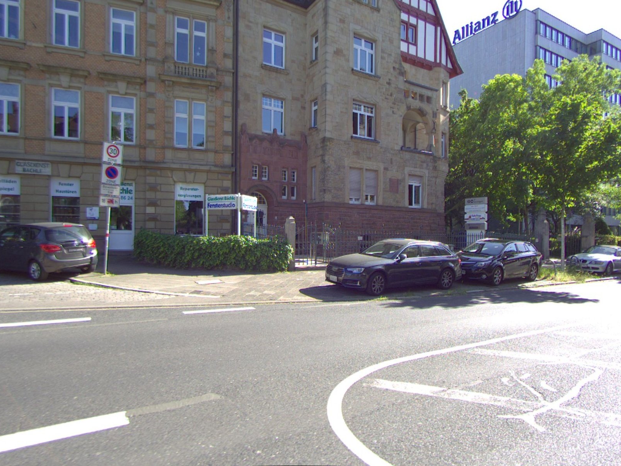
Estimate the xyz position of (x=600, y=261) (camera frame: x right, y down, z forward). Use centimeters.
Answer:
(1301, 125, 1757)

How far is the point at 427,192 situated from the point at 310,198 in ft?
26.5

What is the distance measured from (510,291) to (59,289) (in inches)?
475

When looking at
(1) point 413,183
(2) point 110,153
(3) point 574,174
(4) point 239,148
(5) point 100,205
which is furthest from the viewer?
(1) point 413,183

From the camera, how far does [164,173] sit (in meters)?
18.0

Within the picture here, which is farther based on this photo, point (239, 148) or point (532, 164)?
point (239, 148)

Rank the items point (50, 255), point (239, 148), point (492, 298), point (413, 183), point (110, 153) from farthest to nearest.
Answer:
point (413, 183)
point (239, 148)
point (110, 153)
point (50, 255)
point (492, 298)

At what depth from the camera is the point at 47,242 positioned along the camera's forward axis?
10696mm

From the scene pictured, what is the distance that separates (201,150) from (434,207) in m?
14.6

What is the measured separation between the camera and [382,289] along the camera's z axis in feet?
35.8

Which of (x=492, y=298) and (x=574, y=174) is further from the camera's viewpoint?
(x=574, y=174)

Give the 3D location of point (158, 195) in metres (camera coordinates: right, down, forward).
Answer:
(-7.23, -1.71, 17.97)

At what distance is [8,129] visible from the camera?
16.0 metres

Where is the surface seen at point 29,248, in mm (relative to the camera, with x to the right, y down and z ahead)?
(-8005, 429, 10661)

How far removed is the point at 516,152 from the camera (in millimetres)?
17162

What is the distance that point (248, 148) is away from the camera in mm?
19565

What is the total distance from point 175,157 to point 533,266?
16.1m

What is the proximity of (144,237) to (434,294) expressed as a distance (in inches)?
422

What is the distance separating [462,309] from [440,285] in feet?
13.1

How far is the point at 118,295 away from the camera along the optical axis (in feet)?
28.7

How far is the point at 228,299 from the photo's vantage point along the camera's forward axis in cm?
861

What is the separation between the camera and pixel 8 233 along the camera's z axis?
1114 centimetres
